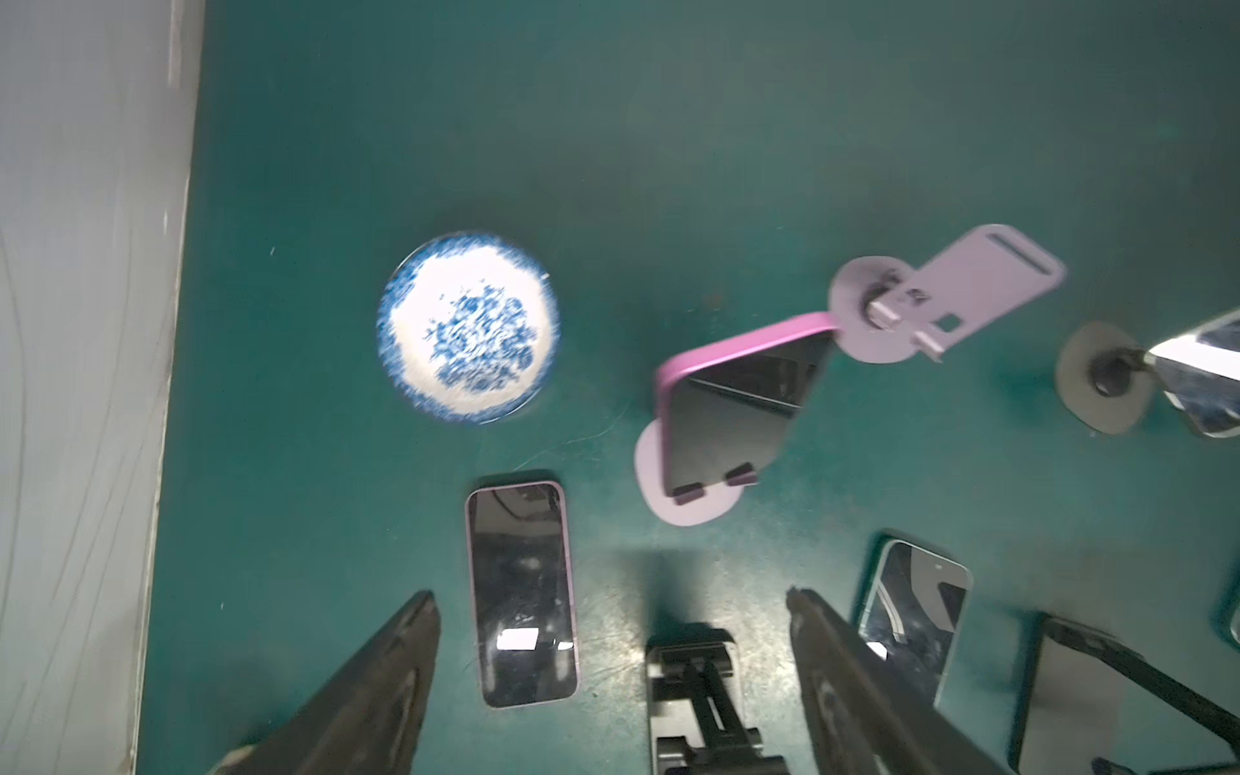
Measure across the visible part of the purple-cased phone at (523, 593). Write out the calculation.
Actual span: about 7.4 cm
Edges: (471, 598), (572, 590)
Span in the image = sqrt((572 - 471)^2 + (598 - 590)^2) = 101 px
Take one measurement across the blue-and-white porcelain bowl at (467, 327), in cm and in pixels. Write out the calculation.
Actual span: about 11.7 cm
Edges: (426, 411), (509, 244)
Span in the image = sqrt((509 - 426)^2 + (411 - 244)^2) = 186 px
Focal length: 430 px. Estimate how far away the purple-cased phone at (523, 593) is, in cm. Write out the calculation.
Distance from the camera = focal length * actual span / span in the image = 430 * 7.4 / 101 = 31.5 cm
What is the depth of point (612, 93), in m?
0.358
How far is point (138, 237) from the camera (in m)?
0.319
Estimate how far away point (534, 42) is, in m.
0.357
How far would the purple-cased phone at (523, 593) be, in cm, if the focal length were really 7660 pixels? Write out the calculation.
Distance from the camera = focal length * actual span / span in the image = 7660 * 7.4 / 101 = 561.2 cm
